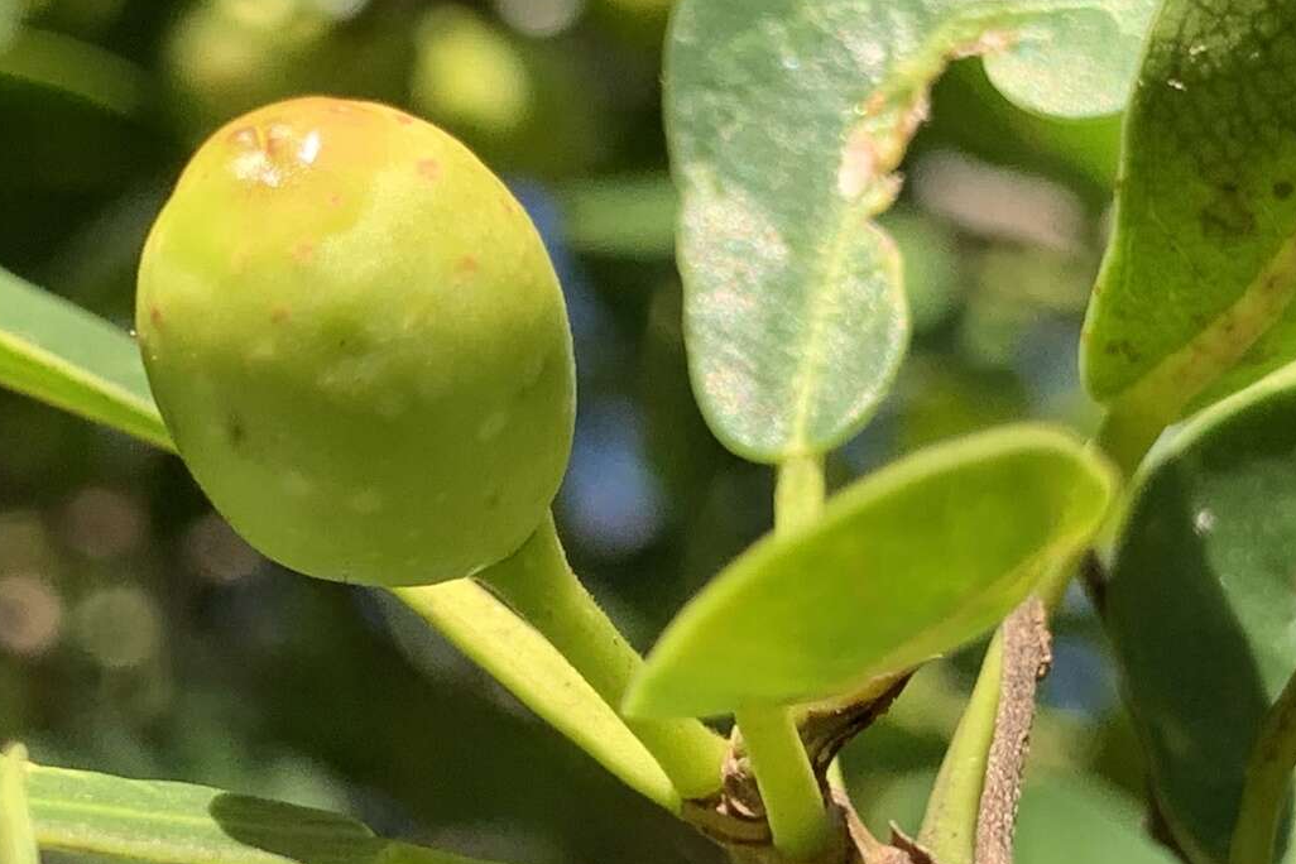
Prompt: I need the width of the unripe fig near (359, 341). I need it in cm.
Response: 1.3

